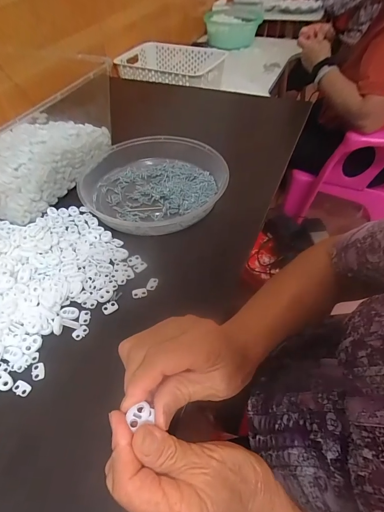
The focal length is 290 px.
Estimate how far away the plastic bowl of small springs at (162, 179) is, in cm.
47.9
